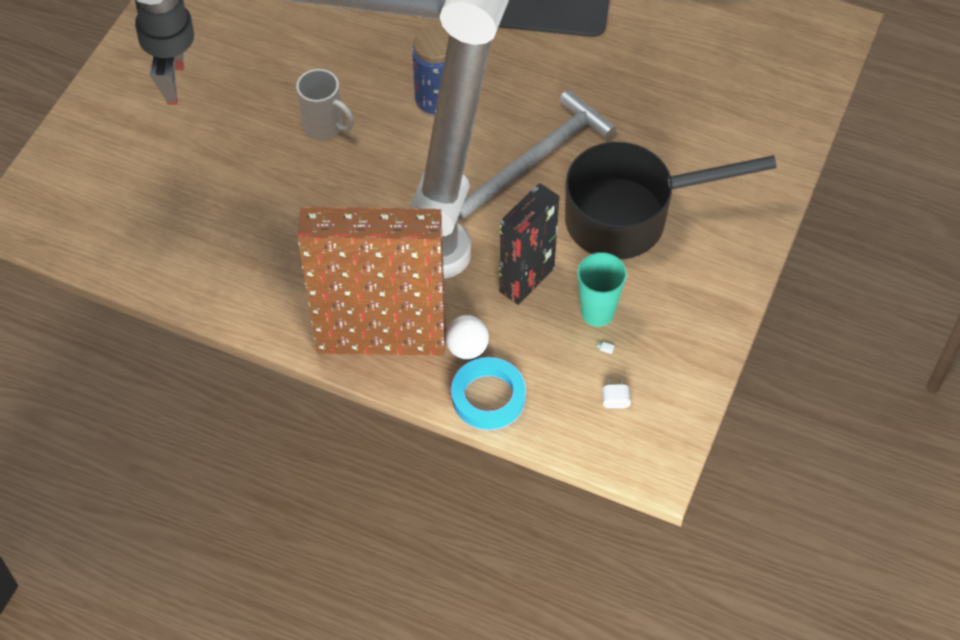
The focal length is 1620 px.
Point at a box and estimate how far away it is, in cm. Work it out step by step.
Location: (374, 279)
Opposite edges: (305, 281), (443, 281)
Size in pixels = 443 − 305 = 138 px
Real size ≈ 20.0 cm
Depth = focal length × real size / size in pixels = 1620 × 20.0 / 138 = 234.8 cm
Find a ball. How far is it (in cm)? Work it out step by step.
Location: (466, 337)
Opposite edges: (452, 352), (481, 322)
Size in pixels = √((481 − 452)² + (352 − 322)²) = 42 px
Real size ≈ 6.4 cm
Depth = focal length × real size / size in pixels = 1620 × 6.4 / 42 = 246.9 cm
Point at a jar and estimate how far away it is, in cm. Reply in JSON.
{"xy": [428, 65], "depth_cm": 267.1}
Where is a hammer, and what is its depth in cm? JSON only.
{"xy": [541, 150], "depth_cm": 270.9}
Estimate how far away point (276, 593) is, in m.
3.271
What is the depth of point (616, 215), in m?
2.662
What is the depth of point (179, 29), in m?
2.317
